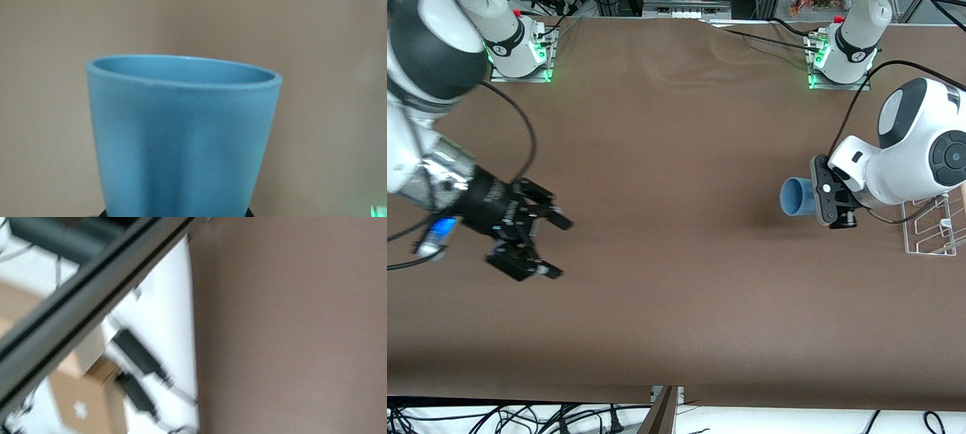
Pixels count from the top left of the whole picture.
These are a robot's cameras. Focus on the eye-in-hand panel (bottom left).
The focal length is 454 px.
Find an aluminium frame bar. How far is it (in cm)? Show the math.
Position in the image: (51, 364)
Opposite edges: (21, 322), (58, 363)
Apparent size = √((58 − 21)² + (363 − 322)²) = 55 px
True size ≈ 3.9 cm
Distance from the camera = focal length × true size ÷ apparent size = 454 × 3.9 ÷ 55 = 32.2 cm
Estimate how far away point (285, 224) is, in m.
0.605
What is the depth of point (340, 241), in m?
0.590
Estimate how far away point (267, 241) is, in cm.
63.4
